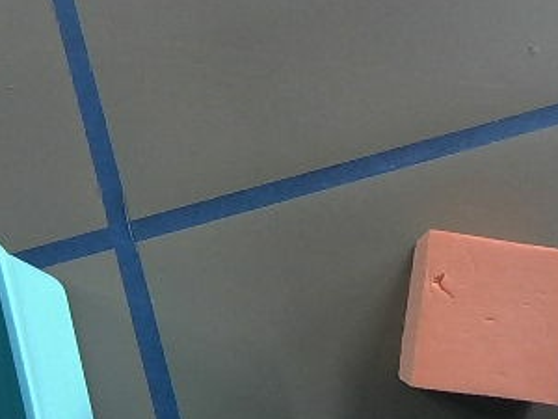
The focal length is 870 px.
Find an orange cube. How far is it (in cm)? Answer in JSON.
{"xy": [491, 304], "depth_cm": 33.6}
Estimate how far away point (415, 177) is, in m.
0.402
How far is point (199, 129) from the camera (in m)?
0.399
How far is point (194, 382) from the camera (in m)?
0.381
